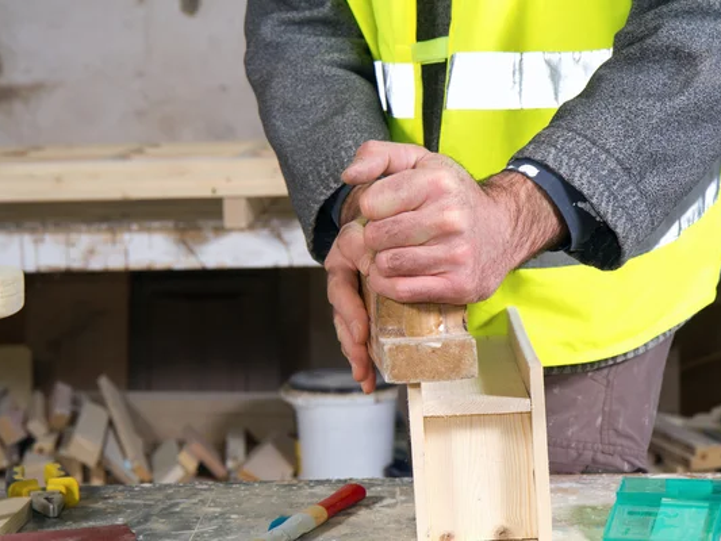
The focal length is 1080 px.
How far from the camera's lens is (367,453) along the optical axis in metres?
3.22

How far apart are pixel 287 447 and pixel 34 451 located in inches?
31.8

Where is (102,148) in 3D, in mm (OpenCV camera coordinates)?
(-801, -380, 3344)

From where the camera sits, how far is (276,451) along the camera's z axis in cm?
349

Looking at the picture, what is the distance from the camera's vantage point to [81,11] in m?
4.21

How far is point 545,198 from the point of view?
1.21 m

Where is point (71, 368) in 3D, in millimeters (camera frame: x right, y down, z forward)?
(-1156, 392, 4305)

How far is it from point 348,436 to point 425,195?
85.4 inches

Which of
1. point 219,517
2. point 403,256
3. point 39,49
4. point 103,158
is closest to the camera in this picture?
point 403,256

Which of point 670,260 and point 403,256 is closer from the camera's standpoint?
point 403,256

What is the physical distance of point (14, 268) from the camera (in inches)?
56.8

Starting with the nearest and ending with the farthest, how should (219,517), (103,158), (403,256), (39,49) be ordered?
(403,256), (219,517), (103,158), (39,49)

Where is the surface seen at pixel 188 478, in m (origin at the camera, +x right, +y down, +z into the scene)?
(-0.55, 0.66, 3.44)

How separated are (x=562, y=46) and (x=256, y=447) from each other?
2.40 m

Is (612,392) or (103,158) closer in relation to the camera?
(612,392)

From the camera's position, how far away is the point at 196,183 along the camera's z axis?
2876 mm

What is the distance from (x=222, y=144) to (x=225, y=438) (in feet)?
3.34

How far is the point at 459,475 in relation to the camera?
4.00 ft

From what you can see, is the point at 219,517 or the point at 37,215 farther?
the point at 37,215

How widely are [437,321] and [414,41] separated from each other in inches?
22.7

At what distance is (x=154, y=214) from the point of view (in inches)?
130

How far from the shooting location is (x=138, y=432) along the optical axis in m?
3.74

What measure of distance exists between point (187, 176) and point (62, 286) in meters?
1.71
